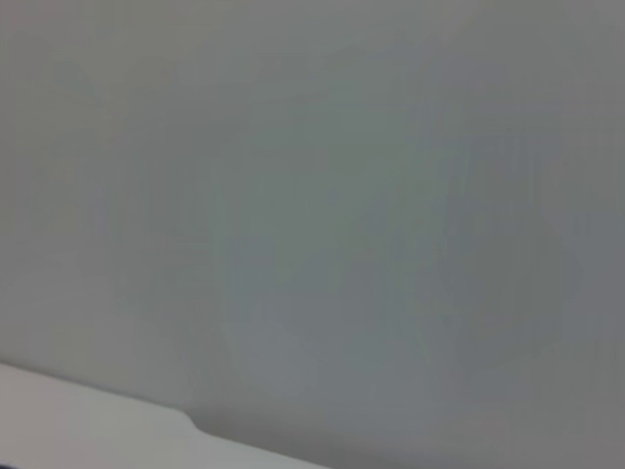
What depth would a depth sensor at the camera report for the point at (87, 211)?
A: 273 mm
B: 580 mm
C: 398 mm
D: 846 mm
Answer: B
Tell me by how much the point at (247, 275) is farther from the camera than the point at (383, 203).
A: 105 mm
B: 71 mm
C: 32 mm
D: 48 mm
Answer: B
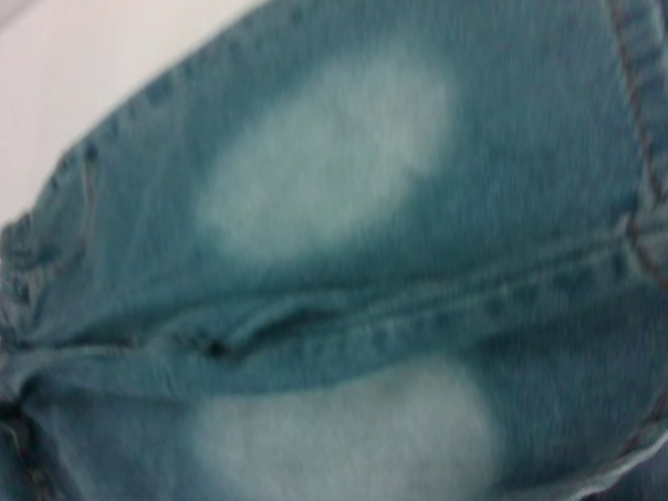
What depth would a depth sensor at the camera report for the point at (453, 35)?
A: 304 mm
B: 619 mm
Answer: A
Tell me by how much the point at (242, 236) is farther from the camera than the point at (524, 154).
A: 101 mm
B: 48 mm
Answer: A
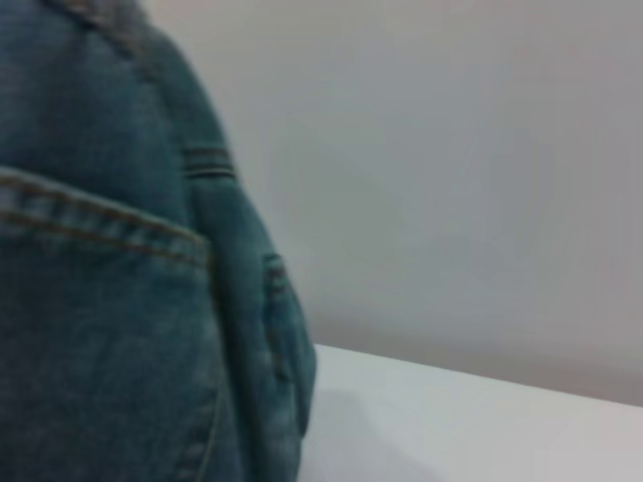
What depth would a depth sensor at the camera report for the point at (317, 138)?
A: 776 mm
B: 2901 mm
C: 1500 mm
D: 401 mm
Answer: D
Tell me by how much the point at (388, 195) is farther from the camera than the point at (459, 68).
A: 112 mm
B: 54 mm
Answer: B
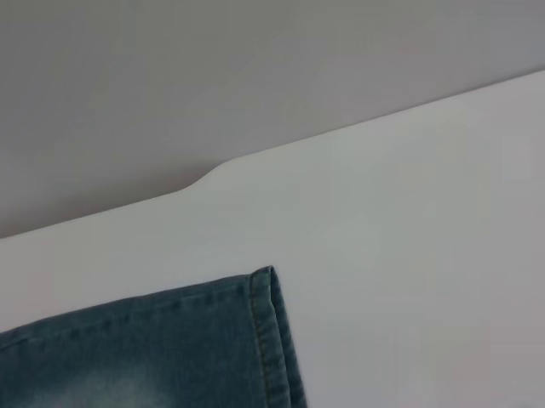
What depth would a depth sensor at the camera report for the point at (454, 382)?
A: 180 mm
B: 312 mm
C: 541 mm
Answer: B
